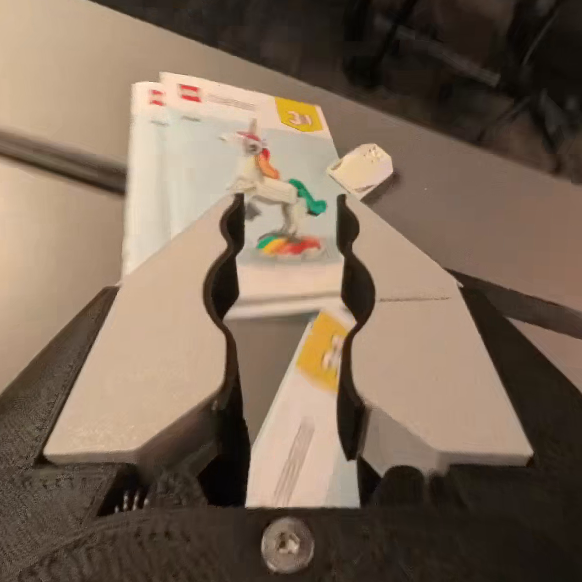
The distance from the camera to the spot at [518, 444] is 6.8 centimetres.
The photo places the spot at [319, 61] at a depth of 182.5 centimetres.
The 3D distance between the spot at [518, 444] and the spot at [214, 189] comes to 22.6 centimetres.
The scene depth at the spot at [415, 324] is 8.6 centimetres.
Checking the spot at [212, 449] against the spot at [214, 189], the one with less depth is the spot at [212, 449].
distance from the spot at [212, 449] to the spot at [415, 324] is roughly 4.3 centimetres
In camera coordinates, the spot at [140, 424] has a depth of 7.0 centimetres.
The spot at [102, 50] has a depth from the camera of 30.2 centimetres.
